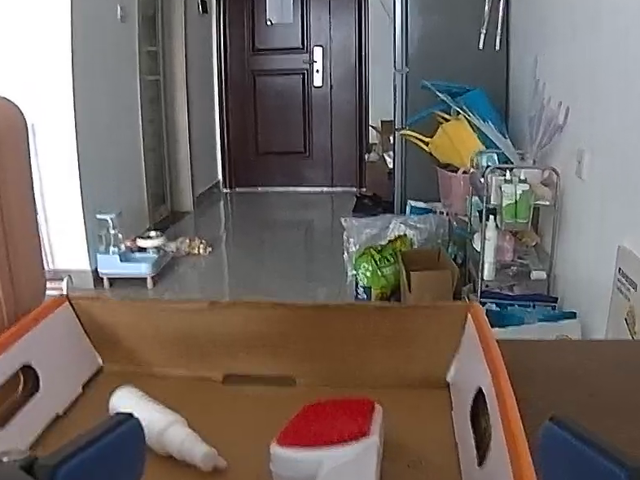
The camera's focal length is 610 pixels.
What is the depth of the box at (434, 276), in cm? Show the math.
Physical span ~ 21.0 cm
Edges: (401, 276), (458, 276)
Span in pixels = 458 - 401 = 57 px
Distance from the camera = focal length * physical span / span in pixels = 610 * 21.0 / 57 = 224.7 cm
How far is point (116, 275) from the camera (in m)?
2.81
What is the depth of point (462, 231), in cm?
236.9
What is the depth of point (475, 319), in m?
0.42
